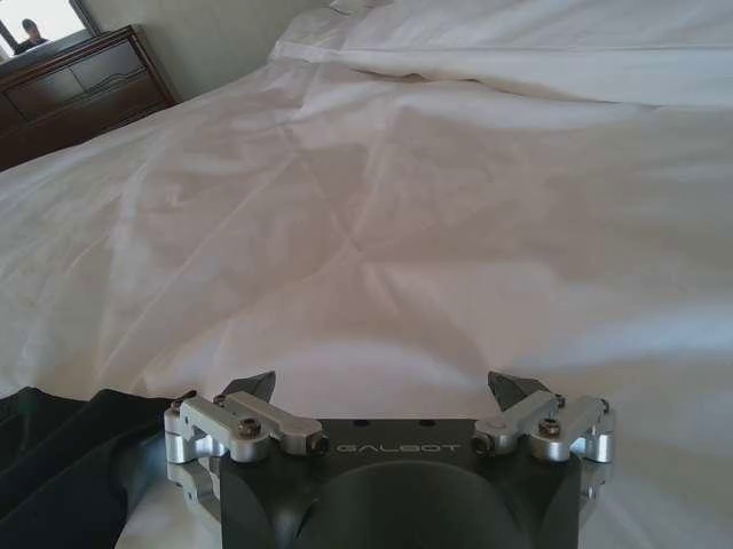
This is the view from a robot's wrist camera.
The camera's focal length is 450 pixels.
**Question:** Of pixel 94,188 and the clothes @ 57,463, which has the smaller depth? Answer in a sentence.
**Answer:** I'd say the clothes @ 57,463.

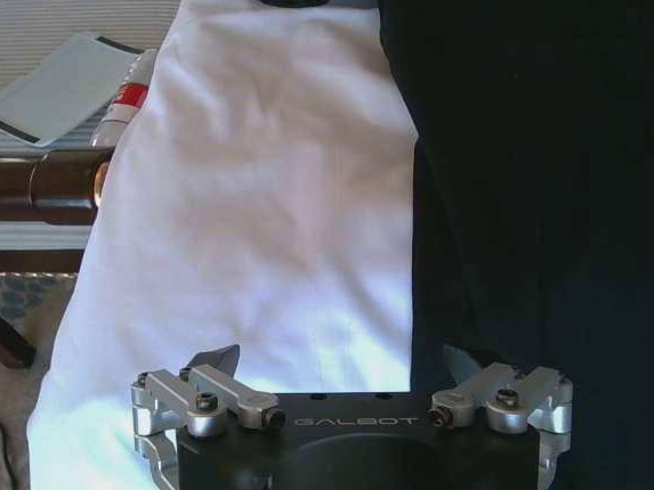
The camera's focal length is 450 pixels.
**Question:** Of the small red-labelled bottle @ 124,98 and the black T-shirt @ 521,176, which has the smaller depth? Answer in a sentence.
**Answer:** I'd say the black T-shirt.

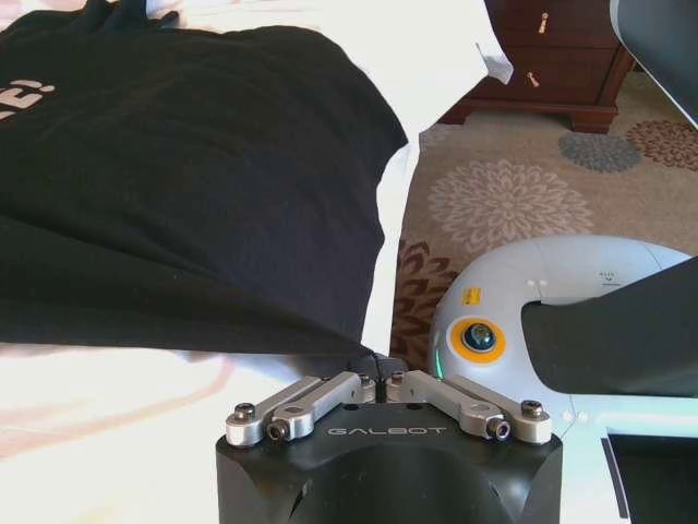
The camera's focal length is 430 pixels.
**Question:** Of the black fabric @ 187,186 and pixel 151,445, which has the smaller depth? Answer in a sentence.
**Answer:** I'd say pixel 151,445.

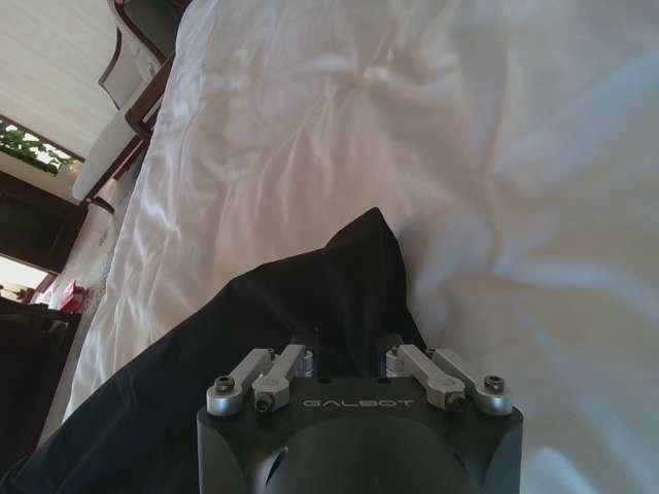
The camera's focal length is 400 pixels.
**Question:** Of pixel 539,275 and pixel 246,100, which has the smaller depth? Answer in a sentence.
**Answer:** I'd say pixel 539,275.

